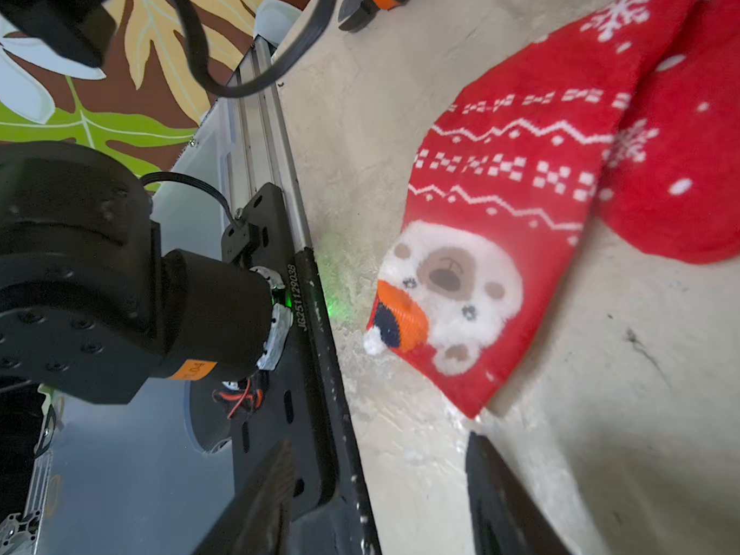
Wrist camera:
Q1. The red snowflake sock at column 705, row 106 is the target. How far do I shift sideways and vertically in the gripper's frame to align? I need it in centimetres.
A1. 9.8 cm to the right and 7.6 cm up.

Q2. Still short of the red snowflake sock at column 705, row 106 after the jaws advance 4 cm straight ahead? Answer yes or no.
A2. Yes.

